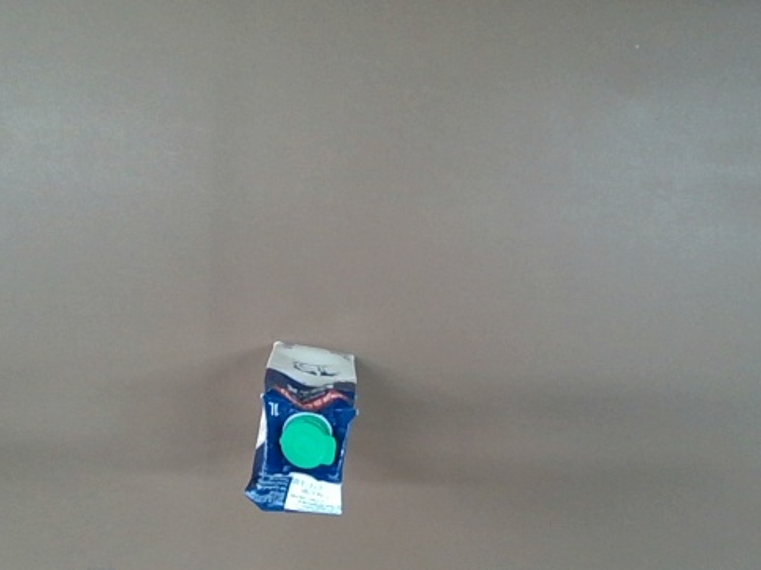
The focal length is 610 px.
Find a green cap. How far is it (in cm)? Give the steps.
Location: (308, 441)
Endpoints: (280, 441), (335, 441)
Apparent size = 335 − 280 = 55 px
True size ≈ 3.5 cm
Distance = focal length × true size / apparent size = 610 × 3.5 / 55 = 38.8 cm
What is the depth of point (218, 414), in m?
0.575
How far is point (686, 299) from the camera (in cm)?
56.0
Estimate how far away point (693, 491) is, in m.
0.602
